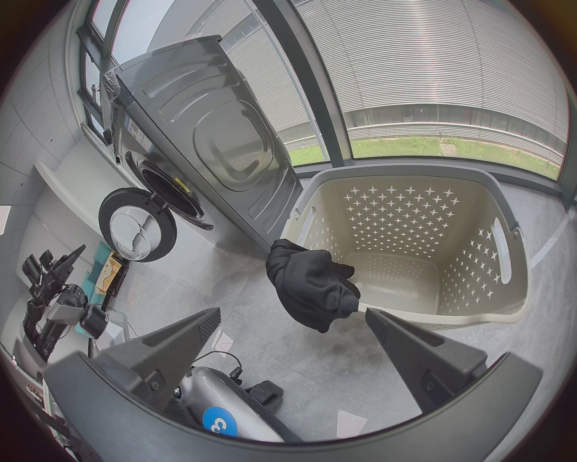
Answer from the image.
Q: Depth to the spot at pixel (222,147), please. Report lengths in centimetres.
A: around 38.7 cm
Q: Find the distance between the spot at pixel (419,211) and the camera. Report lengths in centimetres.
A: around 28.4 cm
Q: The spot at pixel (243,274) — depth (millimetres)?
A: around 736 mm
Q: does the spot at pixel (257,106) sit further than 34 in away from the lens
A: nope
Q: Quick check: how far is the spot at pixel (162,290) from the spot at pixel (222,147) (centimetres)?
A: around 128.2 cm
